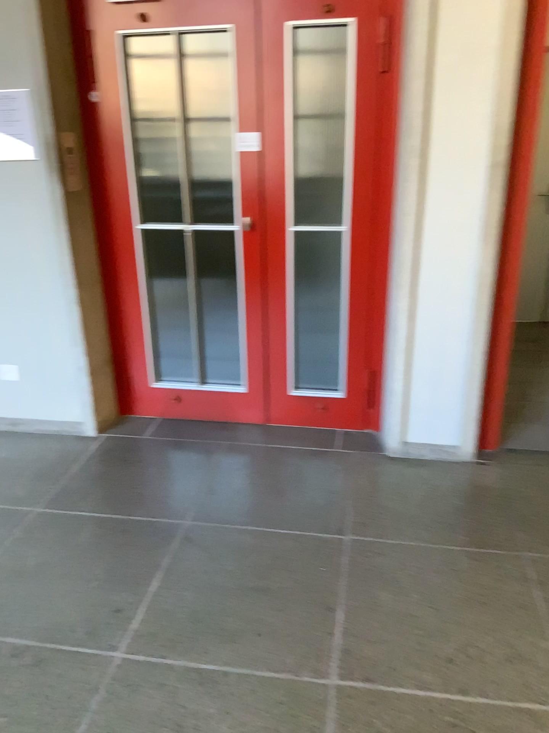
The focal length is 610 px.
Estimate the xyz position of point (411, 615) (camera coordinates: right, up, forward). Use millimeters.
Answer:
(460, -854, 2027)

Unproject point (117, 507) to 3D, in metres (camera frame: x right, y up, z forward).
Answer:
(-0.68, -0.64, 2.64)

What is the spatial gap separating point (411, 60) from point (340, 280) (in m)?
1.02

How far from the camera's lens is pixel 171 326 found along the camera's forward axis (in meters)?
3.26

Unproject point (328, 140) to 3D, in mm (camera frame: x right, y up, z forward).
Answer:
(259, 1017, 2844)

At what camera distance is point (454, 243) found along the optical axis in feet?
8.75

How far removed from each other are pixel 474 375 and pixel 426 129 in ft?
3.72

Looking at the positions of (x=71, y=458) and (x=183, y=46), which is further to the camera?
(x=71, y=458)

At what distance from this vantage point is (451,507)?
260 cm

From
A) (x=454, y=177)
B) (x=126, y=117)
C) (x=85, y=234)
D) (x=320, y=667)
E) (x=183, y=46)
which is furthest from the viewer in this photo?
(x=85, y=234)

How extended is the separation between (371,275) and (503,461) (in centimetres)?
111

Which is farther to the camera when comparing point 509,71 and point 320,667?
point 509,71

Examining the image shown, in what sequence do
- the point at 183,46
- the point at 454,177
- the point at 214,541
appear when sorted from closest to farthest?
1. the point at 214,541
2. the point at 454,177
3. the point at 183,46

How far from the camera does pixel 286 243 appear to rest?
3002mm

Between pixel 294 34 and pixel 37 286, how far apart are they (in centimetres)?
170

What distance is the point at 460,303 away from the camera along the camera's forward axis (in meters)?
2.75

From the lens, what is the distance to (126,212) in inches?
121

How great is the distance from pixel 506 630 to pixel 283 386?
167 centimetres

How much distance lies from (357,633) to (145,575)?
0.79m

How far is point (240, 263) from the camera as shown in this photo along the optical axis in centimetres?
306

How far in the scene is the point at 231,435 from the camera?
3.24 metres

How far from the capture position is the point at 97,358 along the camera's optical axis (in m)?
3.28
